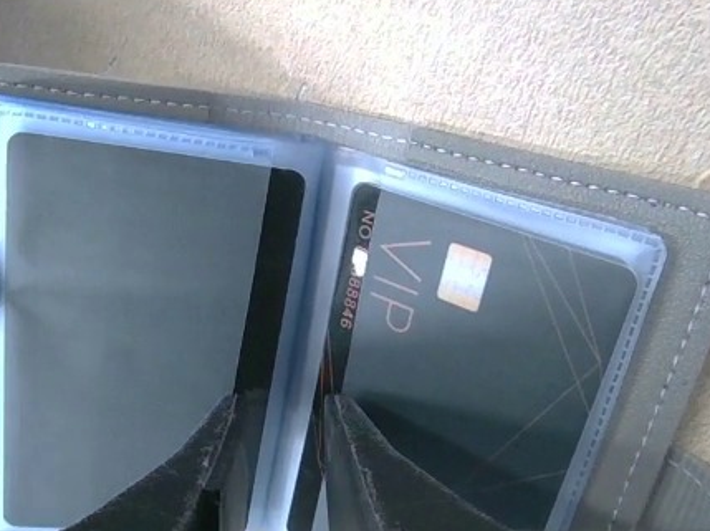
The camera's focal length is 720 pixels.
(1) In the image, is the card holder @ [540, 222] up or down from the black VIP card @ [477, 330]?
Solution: Up.
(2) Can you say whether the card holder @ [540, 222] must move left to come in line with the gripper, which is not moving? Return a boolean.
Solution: True
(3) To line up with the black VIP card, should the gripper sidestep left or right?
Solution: Right.
